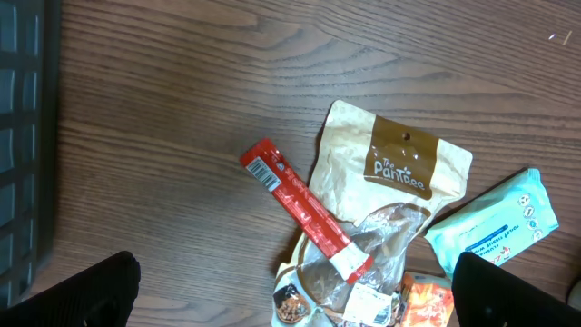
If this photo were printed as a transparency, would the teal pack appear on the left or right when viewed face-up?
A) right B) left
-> A)
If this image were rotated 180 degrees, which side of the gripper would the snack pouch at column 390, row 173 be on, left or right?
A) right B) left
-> B)
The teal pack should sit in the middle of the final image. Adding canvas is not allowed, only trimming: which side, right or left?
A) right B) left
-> B)
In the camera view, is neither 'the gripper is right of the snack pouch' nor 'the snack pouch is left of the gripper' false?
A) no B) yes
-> A)
